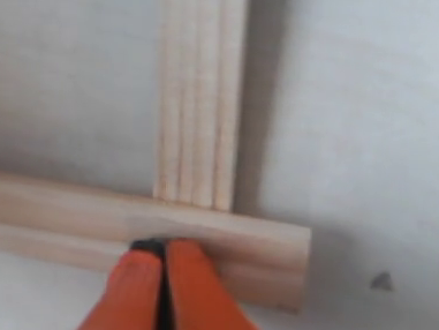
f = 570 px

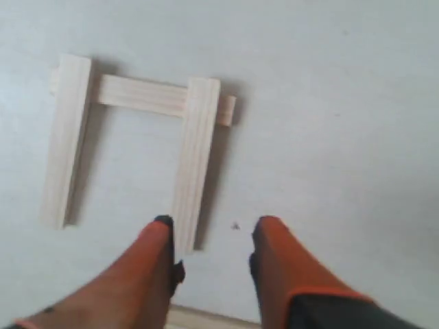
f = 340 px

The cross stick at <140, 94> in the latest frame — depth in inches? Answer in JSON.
{"estimate_in": 7.5}

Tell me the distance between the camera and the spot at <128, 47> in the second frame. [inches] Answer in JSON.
{"estimate_in": 7.6}

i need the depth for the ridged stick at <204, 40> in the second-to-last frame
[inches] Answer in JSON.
{"estimate_in": 4.3}

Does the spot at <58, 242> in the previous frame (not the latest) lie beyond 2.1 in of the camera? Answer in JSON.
{"estimate": true}

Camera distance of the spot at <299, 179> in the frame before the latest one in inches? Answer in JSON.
{"estimate_in": 5.0}

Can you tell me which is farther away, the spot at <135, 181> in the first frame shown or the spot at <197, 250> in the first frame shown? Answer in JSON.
{"estimate": "spot at <135, 181> in the first frame shown"}

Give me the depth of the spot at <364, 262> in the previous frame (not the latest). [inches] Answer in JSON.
{"estimate_in": 5.1}

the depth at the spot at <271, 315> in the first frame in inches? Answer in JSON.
{"estimate_in": 5.5}

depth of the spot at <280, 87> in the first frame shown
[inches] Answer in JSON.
{"estimate_in": 4.7}

